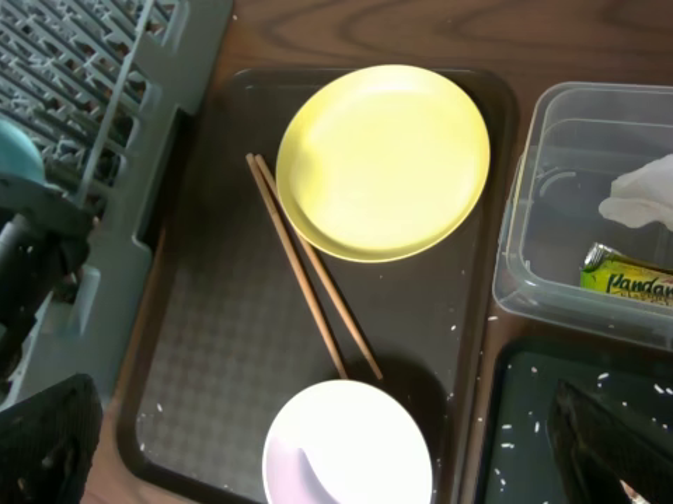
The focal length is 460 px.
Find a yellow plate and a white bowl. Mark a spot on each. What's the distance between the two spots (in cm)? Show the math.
Yellow plate: pixel (383, 161), depth ≈ 41.1 cm
White bowl: pixel (345, 450), depth ≈ 34.6 cm
Offset across the image ≈ 23.5 cm
Depth offset = 41.1 − 34.6 = 6.5 cm
Distance = √(offset across the image² + depth offset²) = √(23.5² + 6.5²) = 24.4 cm
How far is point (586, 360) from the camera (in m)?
0.32
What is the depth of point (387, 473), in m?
0.34
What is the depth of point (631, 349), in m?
0.32
